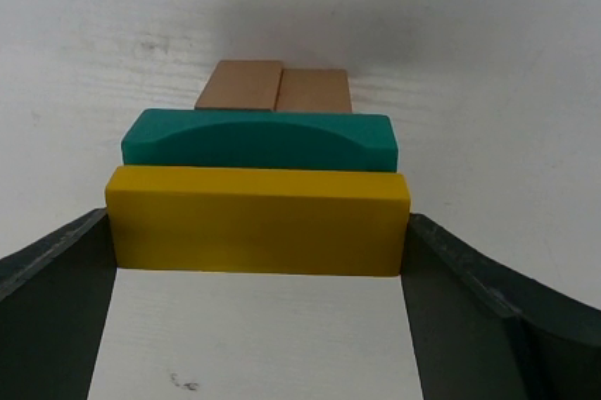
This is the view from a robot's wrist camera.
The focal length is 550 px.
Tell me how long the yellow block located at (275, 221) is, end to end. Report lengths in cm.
That's around 7.4cm.
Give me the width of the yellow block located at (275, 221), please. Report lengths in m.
It's about 0.027m across.
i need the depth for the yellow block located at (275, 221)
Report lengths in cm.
About 13.8cm.
